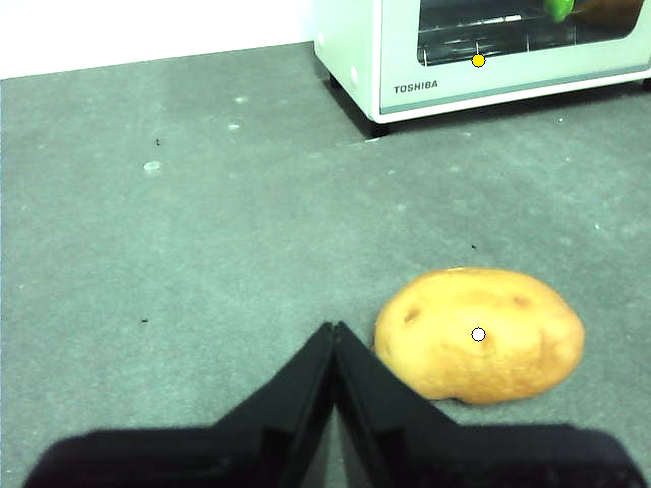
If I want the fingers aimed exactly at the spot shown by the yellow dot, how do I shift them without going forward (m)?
right 0.126, then up 0.080
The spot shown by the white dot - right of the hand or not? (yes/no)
Yes
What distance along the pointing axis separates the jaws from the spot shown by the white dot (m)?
0.067
